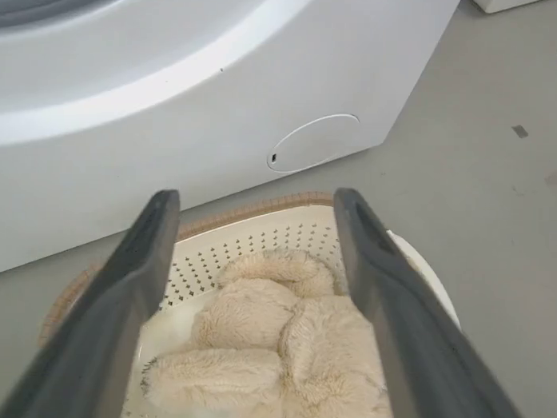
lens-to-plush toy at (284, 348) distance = 33.8 centimeters
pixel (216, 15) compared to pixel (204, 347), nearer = Pixel (216, 15)
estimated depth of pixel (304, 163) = 48.2 centimeters
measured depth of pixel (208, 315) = 37.4 centimeters
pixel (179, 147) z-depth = 34.9 centimeters
